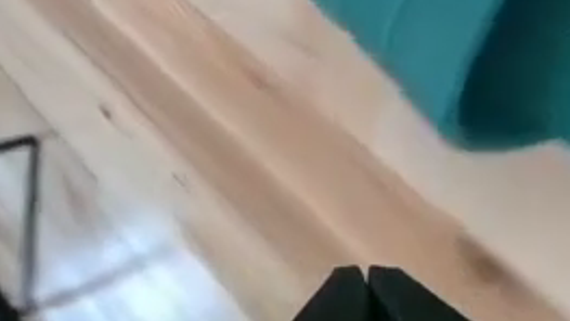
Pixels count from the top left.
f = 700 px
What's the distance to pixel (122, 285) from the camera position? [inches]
18.4
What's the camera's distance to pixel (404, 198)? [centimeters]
26.3
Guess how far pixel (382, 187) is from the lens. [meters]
0.269
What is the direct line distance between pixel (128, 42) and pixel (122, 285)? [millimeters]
173
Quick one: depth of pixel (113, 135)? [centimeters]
41.8
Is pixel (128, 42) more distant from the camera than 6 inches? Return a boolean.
True
